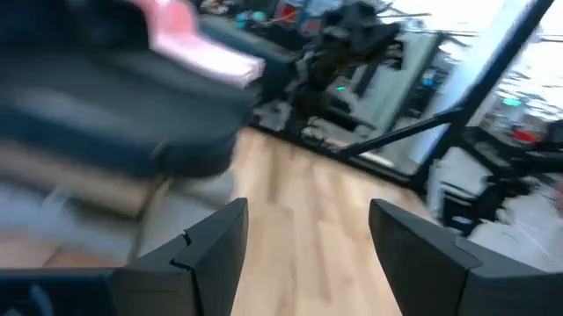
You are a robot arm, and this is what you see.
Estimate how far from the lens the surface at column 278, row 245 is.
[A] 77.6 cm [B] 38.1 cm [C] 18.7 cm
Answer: B
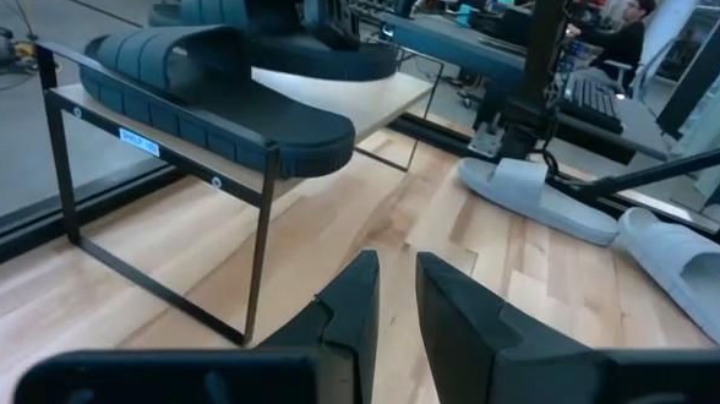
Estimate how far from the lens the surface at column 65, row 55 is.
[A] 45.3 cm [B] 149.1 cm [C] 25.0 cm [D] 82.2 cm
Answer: C
